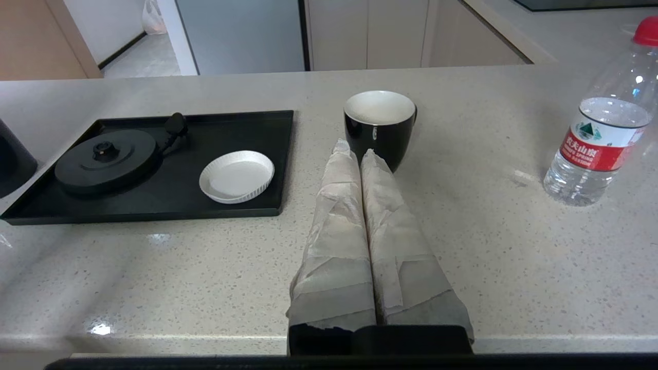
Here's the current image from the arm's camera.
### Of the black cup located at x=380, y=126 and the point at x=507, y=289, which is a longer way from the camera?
the black cup located at x=380, y=126

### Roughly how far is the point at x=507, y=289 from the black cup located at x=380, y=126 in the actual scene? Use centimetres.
21.6 centimetres

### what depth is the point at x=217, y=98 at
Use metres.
0.656 metres

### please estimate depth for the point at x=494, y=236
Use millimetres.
376 millimetres

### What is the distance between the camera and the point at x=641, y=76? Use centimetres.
30.7 centimetres

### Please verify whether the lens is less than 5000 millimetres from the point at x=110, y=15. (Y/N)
Y

